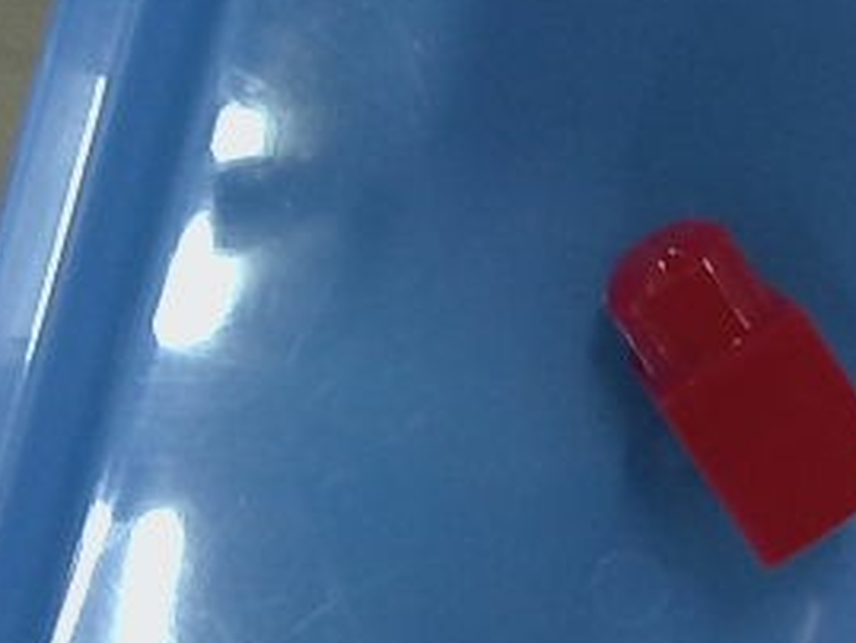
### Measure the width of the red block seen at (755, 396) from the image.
Something like 29 mm.

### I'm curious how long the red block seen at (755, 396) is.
About 59 mm.

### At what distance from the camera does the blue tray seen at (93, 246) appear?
Maybe 246 mm.

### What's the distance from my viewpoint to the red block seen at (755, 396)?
Estimated at 248 mm.

